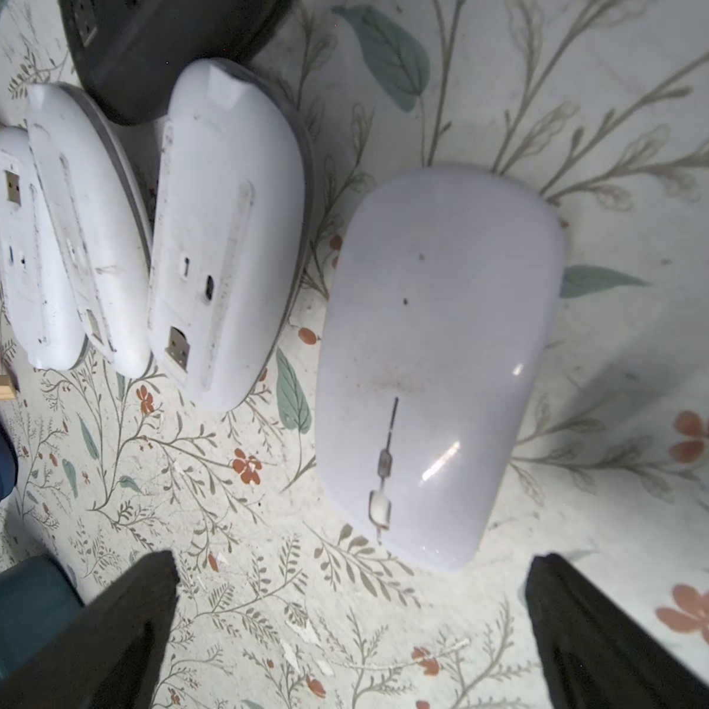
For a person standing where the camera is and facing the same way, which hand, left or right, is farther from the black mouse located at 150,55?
right
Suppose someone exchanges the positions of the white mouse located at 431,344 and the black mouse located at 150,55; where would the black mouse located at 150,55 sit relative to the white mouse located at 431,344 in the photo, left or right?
right
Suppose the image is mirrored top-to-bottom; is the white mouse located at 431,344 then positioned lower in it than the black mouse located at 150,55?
no
